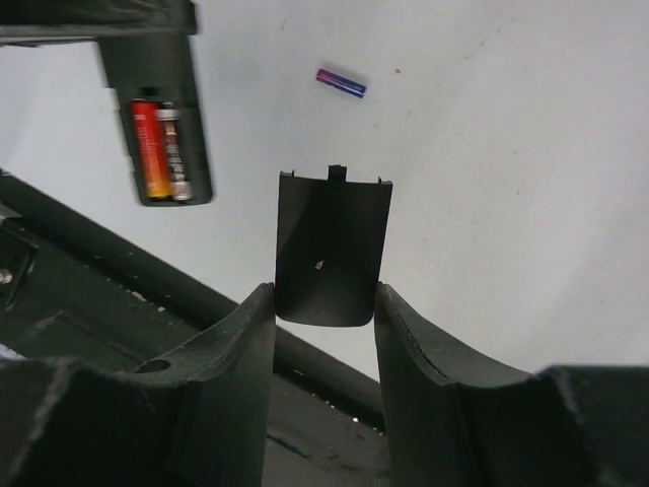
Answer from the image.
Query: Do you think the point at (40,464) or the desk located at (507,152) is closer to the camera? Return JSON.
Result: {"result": "point at (40,464)"}
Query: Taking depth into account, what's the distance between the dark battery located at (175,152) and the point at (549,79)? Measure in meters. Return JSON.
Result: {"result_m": 0.301}
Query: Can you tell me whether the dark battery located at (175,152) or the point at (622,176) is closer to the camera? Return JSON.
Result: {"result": "dark battery located at (175,152)"}
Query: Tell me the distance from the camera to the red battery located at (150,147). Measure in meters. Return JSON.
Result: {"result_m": 0.181}
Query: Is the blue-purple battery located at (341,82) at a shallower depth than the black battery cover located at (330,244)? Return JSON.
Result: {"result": false}
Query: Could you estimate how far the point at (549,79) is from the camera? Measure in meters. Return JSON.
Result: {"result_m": 0.321}
